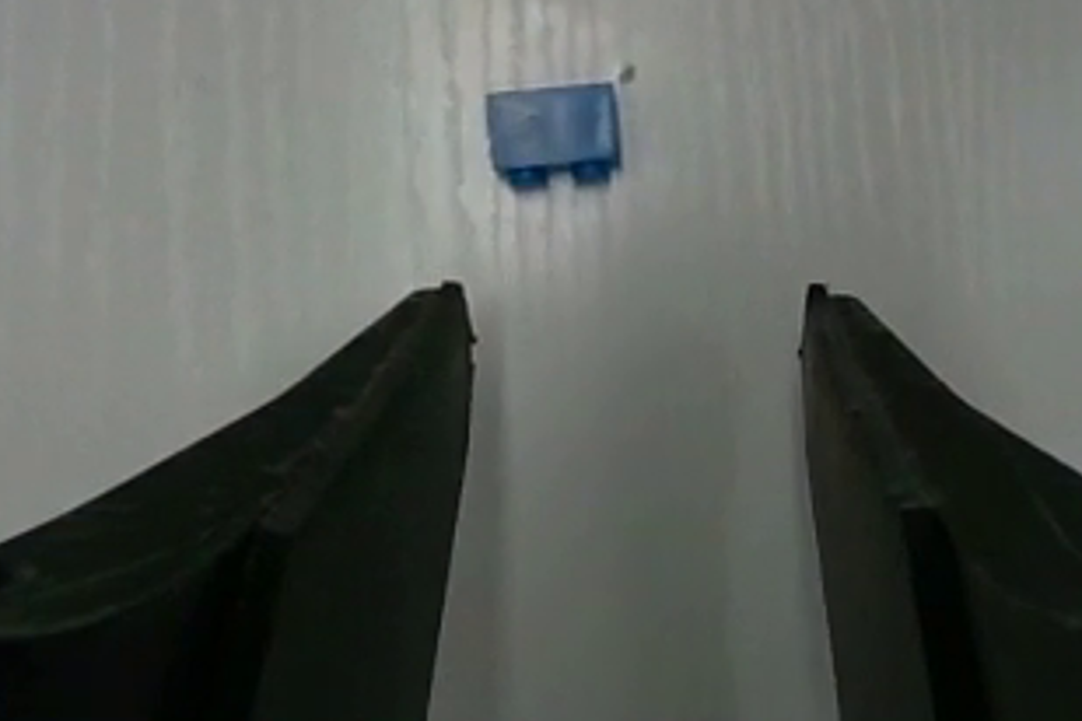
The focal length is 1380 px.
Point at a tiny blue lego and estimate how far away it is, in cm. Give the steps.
Pixel: (551, 131)
Opposite edges: (492, 139), (618, 132)
Size in pixels = sqrt((618 - 492)^2 + (139 - 132)^2) = 126 px
True size: about 1.5 cm
Distance from the camera = focal length * true size / size in pixels = 1380 * 1.5 / 126 = 16.4 cm
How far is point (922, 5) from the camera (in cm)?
17.7
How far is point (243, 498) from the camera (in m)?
0.090
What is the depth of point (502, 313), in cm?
16.9
